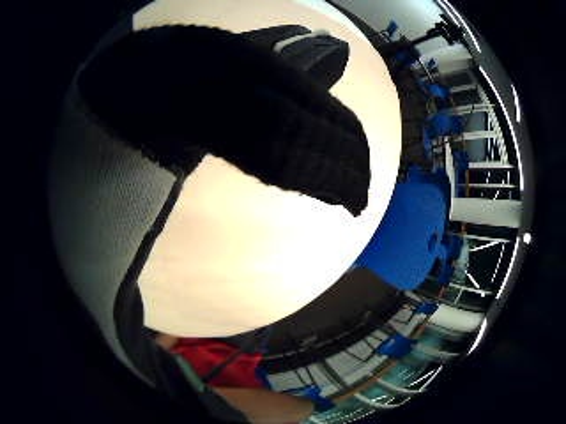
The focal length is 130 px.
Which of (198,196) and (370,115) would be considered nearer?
(198,196)

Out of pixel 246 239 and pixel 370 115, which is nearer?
pixel 246 239

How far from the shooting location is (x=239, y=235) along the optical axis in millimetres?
143

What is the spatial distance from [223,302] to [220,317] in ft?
0.095

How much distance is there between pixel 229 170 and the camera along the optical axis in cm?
13.3

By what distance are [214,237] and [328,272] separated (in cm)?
17.8

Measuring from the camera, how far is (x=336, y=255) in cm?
20.2

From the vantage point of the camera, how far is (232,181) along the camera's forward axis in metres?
0.135

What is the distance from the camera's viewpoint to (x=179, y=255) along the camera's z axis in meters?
0.117

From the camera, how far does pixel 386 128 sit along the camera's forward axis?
0.245 m

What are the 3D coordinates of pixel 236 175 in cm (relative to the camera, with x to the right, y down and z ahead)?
(-5.5, -3.0, 13.6)

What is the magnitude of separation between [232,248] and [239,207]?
0.156ft

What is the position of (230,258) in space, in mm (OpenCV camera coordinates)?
(-65, 63, 140)

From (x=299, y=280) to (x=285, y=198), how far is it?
121mm

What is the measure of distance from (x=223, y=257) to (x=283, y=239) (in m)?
0.075

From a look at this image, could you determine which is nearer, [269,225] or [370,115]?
[269,225]

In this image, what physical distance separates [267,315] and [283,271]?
83mm

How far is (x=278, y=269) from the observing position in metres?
0.164

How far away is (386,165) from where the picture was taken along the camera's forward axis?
246 millimetres

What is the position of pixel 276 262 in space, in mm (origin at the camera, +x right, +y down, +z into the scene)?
(-13, 75, 162)

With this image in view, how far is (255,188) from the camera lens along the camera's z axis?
0.145 metres
